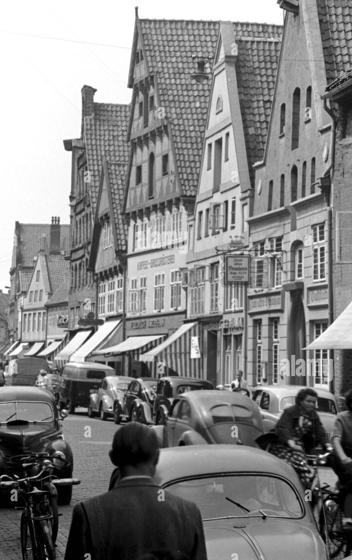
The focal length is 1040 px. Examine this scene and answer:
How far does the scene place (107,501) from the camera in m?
4.32

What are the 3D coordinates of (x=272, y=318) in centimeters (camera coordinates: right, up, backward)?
(355, -141, -3827)

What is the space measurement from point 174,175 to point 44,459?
139 feet

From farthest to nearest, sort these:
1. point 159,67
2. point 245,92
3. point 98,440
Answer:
point 159,67 > point 245,92 > point 98,440

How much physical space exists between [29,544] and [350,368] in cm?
2279

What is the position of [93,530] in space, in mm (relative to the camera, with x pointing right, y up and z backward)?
(-340, -1032, -4297)

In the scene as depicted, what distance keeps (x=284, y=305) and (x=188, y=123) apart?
18.4 metres

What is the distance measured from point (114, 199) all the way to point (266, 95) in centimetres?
2099

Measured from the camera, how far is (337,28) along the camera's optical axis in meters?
35.9

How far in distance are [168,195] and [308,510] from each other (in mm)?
45722

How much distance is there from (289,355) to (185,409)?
63.3 feet

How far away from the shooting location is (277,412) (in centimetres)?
2145

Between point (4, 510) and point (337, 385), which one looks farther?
point (337, 385)

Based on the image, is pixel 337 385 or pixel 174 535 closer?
pixel 174 535

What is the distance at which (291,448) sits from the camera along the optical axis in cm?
1062

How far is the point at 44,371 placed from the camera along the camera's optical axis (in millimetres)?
47149

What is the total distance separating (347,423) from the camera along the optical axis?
33.3ft

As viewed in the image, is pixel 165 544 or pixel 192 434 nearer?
pixel 165 544

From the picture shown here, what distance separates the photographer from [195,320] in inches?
1887

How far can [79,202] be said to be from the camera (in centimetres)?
7371

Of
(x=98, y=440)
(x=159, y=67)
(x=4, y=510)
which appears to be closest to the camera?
(x=4, y=510)

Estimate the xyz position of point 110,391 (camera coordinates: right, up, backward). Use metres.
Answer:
(-2.35, -4.00, -37.35)

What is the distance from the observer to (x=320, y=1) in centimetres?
3624
